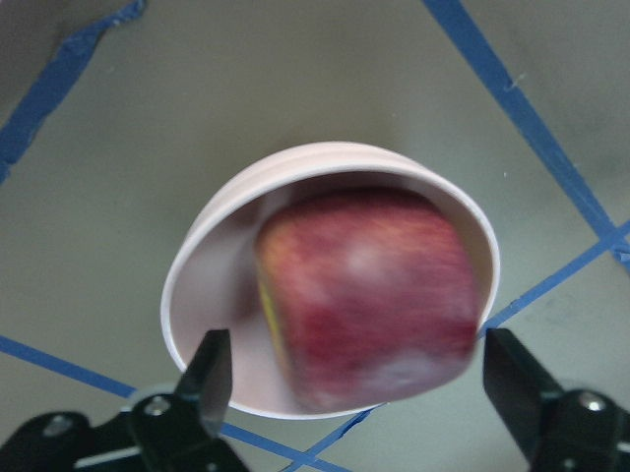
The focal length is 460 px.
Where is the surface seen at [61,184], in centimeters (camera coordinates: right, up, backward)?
(-10.0, 1.9, -17.6)

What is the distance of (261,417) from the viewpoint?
280 millimetres

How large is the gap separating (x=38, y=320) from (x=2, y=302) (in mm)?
17

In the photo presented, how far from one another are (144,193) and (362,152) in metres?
0.089

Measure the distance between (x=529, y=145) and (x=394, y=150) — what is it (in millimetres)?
62

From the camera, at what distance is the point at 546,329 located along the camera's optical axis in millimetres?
279

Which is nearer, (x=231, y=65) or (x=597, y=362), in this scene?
(x=231, y=65)

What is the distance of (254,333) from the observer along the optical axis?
19.5 centimetres

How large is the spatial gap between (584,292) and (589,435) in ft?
0.673

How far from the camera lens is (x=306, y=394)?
0.155 meters

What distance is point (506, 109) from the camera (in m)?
0.190

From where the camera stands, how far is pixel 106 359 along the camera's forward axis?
9.11 inches

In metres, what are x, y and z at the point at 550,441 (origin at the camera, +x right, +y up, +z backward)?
(0.041, -0.037, -0.082)

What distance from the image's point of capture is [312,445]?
0.307 meters

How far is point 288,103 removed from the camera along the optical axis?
0.568 feet

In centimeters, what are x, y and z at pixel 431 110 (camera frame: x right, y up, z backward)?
(4.4, 5.0, -18.4)

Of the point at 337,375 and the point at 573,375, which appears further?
the point at 573,375

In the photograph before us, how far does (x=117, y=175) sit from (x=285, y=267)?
82 millimetres

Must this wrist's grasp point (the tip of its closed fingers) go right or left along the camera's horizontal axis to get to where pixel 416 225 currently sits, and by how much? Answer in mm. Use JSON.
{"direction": "right", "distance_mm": 19}

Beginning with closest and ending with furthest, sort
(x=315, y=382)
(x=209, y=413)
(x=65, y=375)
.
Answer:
(x=209, y=413)
(x=315, y=382)
(x=65, y=375)

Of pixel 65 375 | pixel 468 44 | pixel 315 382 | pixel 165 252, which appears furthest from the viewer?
pixel 65 375

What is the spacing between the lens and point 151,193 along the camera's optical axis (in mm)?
184

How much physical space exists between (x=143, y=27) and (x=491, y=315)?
22.3 centimetres

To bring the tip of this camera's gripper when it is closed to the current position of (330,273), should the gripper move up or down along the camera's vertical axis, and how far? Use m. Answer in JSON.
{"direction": "up", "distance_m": 0.027}

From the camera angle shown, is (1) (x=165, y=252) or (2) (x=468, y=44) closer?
(2) (x=468, y=44)

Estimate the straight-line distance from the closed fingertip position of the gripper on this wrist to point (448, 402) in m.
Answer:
0.178

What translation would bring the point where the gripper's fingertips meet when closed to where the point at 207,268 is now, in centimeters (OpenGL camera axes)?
(-5.7, 2.5, -2.3)
